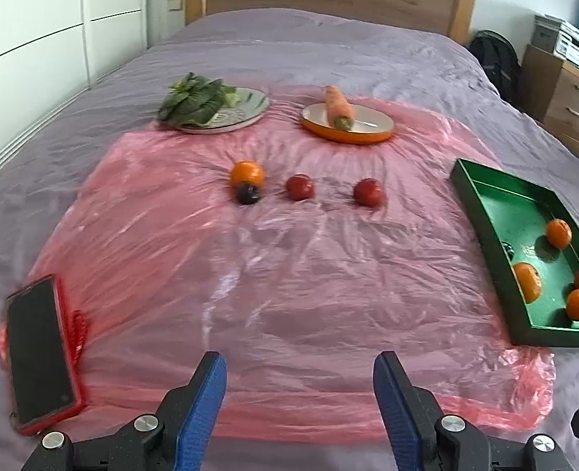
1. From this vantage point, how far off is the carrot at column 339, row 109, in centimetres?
About 52.2 centimeters.
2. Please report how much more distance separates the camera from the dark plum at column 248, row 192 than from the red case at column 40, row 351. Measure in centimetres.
That's about 15.2 centimeters.
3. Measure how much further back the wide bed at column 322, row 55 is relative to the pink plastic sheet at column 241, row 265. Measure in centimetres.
The wide bed at column 322, row 55 sits 68.4 centimeters further back.
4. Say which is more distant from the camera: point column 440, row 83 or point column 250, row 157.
Point column 440, row 83 is farther.
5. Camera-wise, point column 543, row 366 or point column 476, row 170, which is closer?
I'd say point column 543, row 366.
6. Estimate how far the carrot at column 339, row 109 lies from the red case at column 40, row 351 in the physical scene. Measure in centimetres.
I'd say 53.0 centimeters.
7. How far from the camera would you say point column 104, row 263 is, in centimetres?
Roughly 29.2 centimeters.
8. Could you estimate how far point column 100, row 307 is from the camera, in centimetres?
Roughly 26.0 centimeters.
